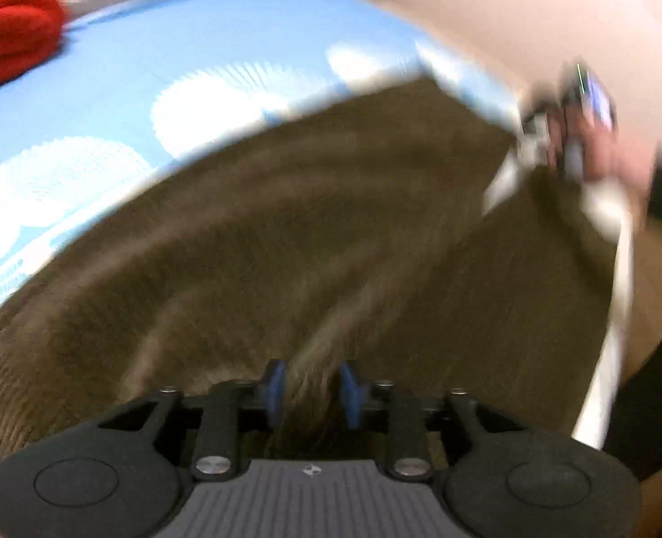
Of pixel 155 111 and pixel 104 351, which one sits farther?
pixel 155 111

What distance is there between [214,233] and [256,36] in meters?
0.503

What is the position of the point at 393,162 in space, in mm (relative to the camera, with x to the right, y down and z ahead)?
(63, -107, 322)

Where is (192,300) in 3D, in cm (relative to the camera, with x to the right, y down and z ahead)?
(-8.6, 1.9, 19.6)

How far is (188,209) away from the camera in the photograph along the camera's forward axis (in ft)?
0.743

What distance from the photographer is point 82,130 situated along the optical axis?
11.18 inches

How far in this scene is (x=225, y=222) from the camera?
22.7 cm

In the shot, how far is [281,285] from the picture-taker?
0.710 feet

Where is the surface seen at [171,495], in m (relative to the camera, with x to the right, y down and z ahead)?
(-0.028, 0.040, 0.045)

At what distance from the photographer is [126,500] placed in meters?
0.041

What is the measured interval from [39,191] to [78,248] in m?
0.130

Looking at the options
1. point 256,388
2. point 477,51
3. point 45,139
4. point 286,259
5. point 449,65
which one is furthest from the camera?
point 477,51

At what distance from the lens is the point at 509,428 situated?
0.074 meters

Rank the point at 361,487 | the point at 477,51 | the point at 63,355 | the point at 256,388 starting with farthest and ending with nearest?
the point at 477,51 > the point at 63,355 > the point at 256,388 > the point at 361,487

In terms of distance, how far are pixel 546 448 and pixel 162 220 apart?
24.4 centimetres

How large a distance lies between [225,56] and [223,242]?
0.397 meters

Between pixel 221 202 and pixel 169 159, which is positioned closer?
pixel 221 202

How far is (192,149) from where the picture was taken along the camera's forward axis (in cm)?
30.5

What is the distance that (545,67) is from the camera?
2.764 feet

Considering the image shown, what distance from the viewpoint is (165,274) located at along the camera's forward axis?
0.197 m

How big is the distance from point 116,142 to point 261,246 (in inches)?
8.77

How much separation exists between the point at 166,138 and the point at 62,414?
28.2 centimetres

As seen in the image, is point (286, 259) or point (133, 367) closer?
point (133, 367)
